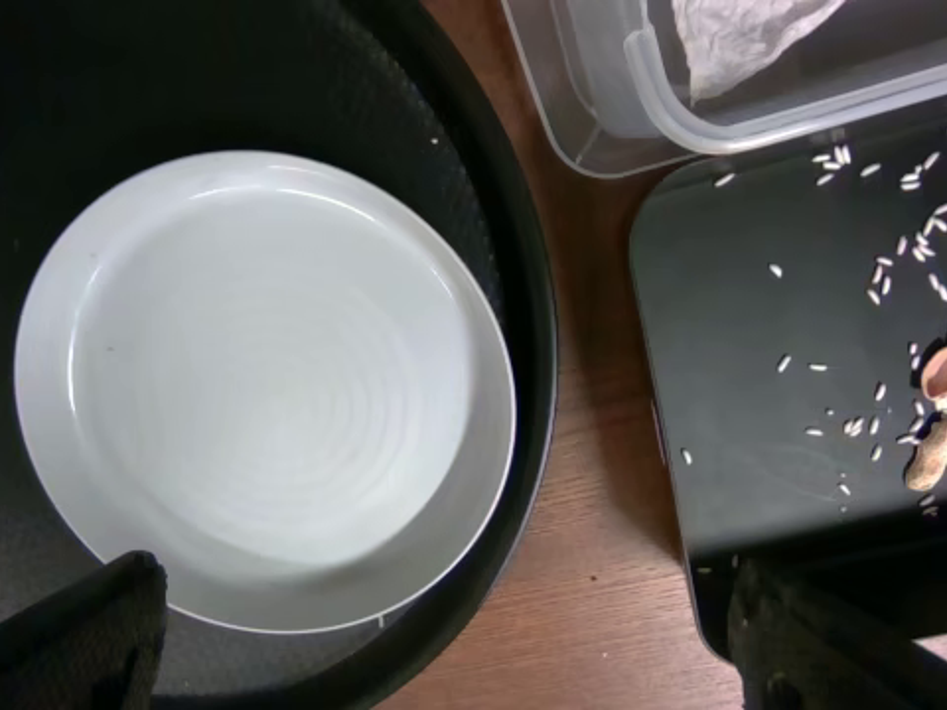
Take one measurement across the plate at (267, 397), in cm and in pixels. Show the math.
Actual size ≈ 18.4 cm
Edges: (54, 248), (476, 533)
Apparent size = √((476 − 54)² + (533 − 248)²) = 509 px
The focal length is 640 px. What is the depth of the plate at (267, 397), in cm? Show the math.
Distance = focal length × actual size ÷ apparent size = 640 × 18.4 ÷ 509 = 23.1 cm
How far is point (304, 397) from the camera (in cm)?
25.4
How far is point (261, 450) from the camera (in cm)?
26.0
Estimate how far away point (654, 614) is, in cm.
28.0
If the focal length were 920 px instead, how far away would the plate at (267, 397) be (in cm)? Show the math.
Distance = focal length × actual size ÷ apparent size = 920 × 18.4 ÷ 509 = 33.3 cm
